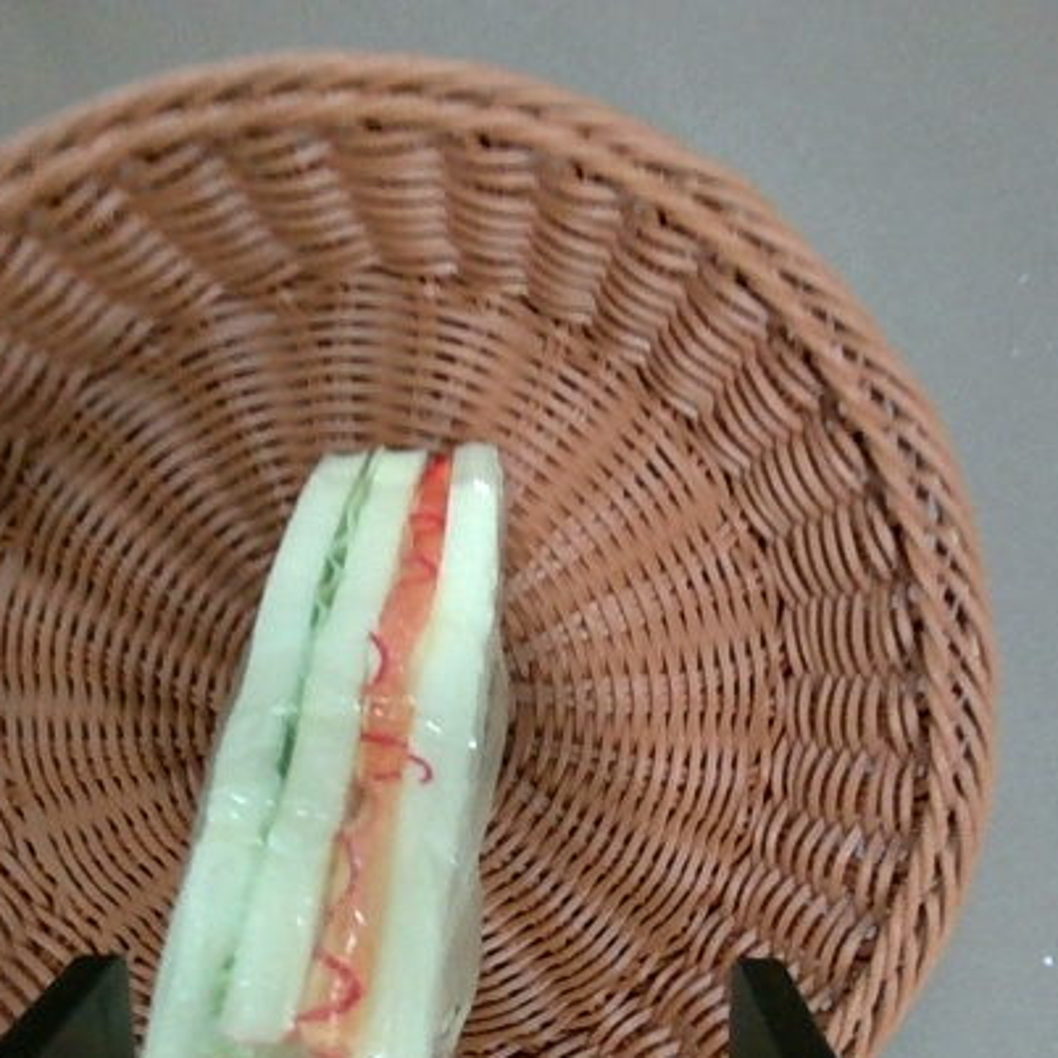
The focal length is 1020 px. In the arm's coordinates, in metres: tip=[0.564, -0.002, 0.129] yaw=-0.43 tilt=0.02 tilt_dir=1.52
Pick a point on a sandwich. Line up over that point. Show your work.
Sandwich: pixel (346, 819)
Where the gripper would land: (447, 919)
Error right in the image: about -0.019 m
Error up in the image: about 0.017 m
Image right, in the arm's axes = (cos(yaw), sin(yaw)) = (cos(-0.43), sin(-0.43)) = (0.909, -0.417)
Image up, in the arm's axes = (-sin(yaw), cos(yaw)) = (0.417, 0.909)
Move = error right * image right + error up * image up = -0.019 * (0.909, -0.417) + 0.017 * (0.417, 0.909) = (-0.010, 0.023) m
Target = tip + move = (0.564, -0.002) + (-0.010, 0.023) = (0.554, 0.021) m
Length of the move = sqrt((-0.010)^2 + 0.023^2) = 0.025 m
Lined up before the move (within 0.02 m)? 0.025 >= 0.02, so no
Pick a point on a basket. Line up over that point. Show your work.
Basket: pixel (719, 527)
Where the gripper would land: (447, 919)
Error right in the image: about 0.066 m
Error up in the image: about 0.067 m
Image right, in the arm's axes = (cos(yaw), sin(yaw)) = (cos(-0.43), sin(-0.43)) = (0.909, -0.417)
Image up, in the arm's axes = (-sin(yaw), cos(yaw)) = (0.417, 0.909)
Move = error right * image right + error up * image up = 0.066 * (0.909, -0.417) + 0.067 * (0.417, 0.909) = (0.088, 0.033) m
Target = tip + move = (0.564, -0.002) + (0.088, 0.033) = (0.652, 0.031) m
Length of the move = sqrt(0.088^2 + 0.033^2) = 0.094 m
Lined up before the move (within 0.02 m)? 0.094 >= 0.02, so no
